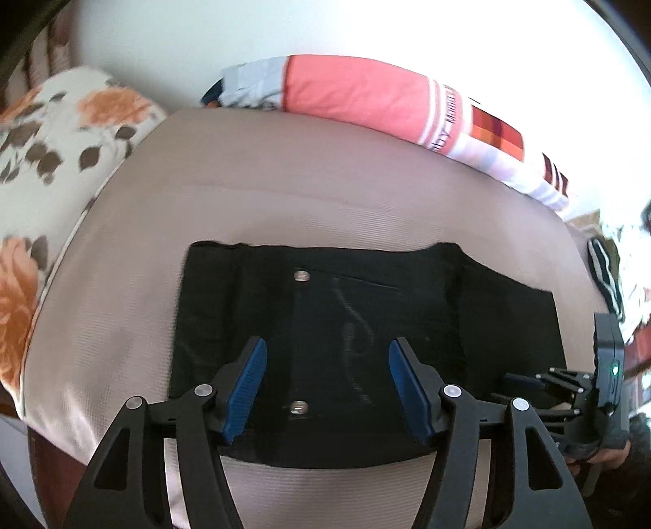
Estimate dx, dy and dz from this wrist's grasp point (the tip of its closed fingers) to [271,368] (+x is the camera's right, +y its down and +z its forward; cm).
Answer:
(-3.9, 3.2, 3.6)

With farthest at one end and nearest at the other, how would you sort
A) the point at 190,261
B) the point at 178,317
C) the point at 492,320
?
the point at 492,320 > the point at 190,261 > the point at 178,317

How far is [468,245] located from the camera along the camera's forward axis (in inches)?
13.07

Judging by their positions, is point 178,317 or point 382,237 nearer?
point 178,317

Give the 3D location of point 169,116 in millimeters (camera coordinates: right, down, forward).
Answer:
(-341, -343, 383)

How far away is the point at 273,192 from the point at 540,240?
573 mm

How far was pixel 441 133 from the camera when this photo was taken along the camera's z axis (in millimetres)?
417

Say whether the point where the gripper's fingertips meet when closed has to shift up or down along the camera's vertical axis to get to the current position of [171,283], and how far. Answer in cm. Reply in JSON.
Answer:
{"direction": "up", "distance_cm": 2.6}

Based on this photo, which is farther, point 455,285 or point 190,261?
point 455,285

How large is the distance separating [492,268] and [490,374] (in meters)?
0.172

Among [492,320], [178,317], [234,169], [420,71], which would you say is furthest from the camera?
[420,71]

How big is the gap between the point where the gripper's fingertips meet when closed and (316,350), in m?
0.061

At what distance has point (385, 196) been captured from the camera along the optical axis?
344mm

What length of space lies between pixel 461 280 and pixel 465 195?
23.7 centimetres

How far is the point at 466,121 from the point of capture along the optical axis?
1.280ft

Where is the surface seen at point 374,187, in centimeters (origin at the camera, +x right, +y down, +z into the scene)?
(7.1, -12.9, 35.1)

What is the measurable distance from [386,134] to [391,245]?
0.322 meters

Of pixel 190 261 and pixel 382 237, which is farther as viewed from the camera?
pixel 382 237

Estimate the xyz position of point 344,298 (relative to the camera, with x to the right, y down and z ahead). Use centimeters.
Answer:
(1.5, 2.0, 21.6)

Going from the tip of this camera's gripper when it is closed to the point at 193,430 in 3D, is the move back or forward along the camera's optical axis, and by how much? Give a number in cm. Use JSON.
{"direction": "back", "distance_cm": 7.7}

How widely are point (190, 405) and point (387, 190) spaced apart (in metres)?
0.361

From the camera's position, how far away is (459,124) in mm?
395

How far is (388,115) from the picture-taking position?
1.364ft

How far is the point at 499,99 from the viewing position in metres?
0.387

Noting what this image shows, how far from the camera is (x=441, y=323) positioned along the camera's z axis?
234mm

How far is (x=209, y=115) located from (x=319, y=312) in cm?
46.6

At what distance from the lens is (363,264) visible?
246 mm
